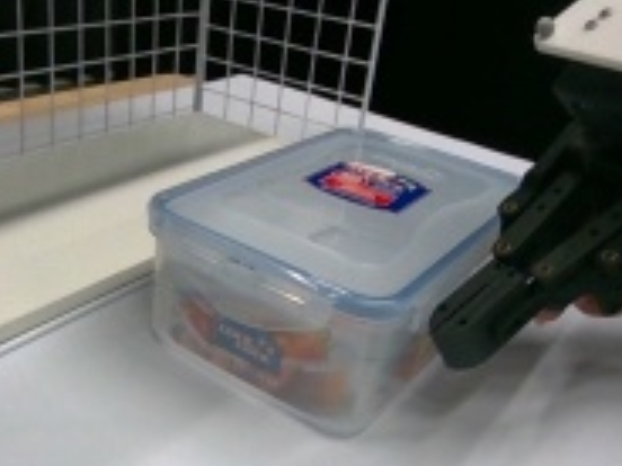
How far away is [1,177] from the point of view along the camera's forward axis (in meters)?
0.44

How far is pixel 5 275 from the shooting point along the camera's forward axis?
1.127 ft

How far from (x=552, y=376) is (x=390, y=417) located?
0.10 m

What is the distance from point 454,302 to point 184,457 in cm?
11.9

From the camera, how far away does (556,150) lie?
31.1cm

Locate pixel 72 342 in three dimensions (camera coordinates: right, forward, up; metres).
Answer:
(-0.109, 0.325, -0.050)

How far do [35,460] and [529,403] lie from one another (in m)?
0.21

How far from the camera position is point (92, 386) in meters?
0.30

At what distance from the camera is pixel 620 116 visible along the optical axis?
26.7 cm

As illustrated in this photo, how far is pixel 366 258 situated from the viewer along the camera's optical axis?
0.30 metres

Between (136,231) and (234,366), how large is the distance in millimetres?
128

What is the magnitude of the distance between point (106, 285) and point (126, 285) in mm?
13

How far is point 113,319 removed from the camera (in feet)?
1.14

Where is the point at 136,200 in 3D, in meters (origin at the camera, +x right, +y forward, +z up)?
(-0.108, 0.444, 0.020)

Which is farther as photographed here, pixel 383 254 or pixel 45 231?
pixel 45 231

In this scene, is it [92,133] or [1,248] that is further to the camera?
[92,133]

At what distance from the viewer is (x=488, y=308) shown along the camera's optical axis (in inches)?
10.93

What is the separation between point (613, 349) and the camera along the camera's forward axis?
396 mm

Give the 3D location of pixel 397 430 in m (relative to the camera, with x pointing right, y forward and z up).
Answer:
(0.035, 0.310, -0.083)

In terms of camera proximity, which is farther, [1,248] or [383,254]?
[1,248]

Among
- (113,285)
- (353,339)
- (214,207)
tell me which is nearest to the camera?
(353,339)

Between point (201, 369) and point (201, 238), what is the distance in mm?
65

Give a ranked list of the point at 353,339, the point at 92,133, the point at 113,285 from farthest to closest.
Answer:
the point at 92,133
the point at 113,285
the point at 353,339
